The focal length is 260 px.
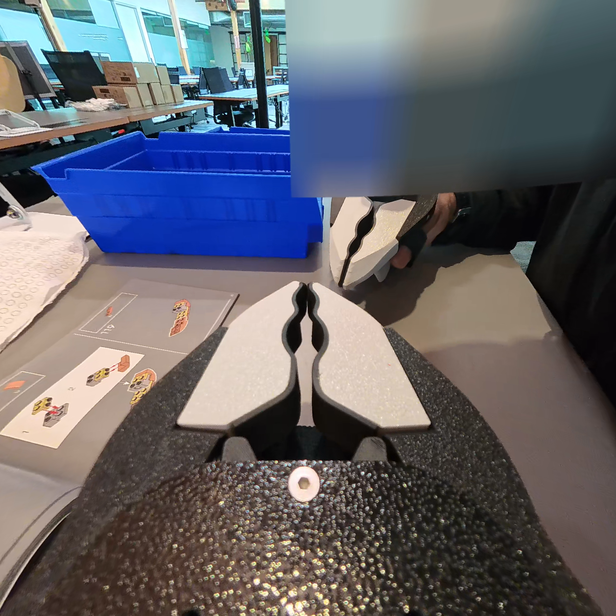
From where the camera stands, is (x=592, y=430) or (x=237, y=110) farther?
(x=237, y=110)

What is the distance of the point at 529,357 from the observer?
8.81 inches

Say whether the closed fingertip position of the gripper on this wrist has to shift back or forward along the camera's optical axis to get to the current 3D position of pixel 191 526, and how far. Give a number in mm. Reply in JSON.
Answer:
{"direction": "back", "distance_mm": 99}

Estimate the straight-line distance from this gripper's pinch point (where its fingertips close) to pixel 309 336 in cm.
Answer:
10.2

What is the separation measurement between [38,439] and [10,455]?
0.046 feet

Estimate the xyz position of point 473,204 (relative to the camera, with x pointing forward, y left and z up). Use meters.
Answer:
(0.301, -0.192, 0.121)

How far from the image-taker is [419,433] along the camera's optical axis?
0.062 m

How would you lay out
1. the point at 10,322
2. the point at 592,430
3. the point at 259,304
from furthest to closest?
the point at 10,322 > the point at 592,430 > the point at 259,304

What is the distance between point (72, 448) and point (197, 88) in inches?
247.81

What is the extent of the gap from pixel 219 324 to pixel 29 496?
0.150m

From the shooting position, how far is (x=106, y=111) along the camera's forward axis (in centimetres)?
188.4

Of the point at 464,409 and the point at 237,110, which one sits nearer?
the point at 464,409

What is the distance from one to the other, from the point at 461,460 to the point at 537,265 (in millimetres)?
344

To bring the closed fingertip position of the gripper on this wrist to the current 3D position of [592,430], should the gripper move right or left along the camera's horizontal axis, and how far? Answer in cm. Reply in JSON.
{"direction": "right", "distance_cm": 19.7}

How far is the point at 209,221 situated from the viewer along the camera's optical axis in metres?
0.296

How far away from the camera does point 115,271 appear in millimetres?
305

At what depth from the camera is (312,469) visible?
2.01 inches

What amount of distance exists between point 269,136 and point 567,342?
0.461 meters

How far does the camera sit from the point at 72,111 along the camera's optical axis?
1.850 metres

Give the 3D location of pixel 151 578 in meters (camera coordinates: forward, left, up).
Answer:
(0.038, 0.023, -0.040)

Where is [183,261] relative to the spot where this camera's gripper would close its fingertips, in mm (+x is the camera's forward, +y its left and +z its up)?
(182, 155, 47)

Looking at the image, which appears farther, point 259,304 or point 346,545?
point 259,304

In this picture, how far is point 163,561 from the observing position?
40 millimetres

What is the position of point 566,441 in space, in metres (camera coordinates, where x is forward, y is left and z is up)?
(0.173, -0.173, -0.089)

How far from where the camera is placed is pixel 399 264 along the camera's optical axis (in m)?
0.252

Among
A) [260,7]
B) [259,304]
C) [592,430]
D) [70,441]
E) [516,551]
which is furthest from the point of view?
[260,7]

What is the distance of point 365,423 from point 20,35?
25.490 ft
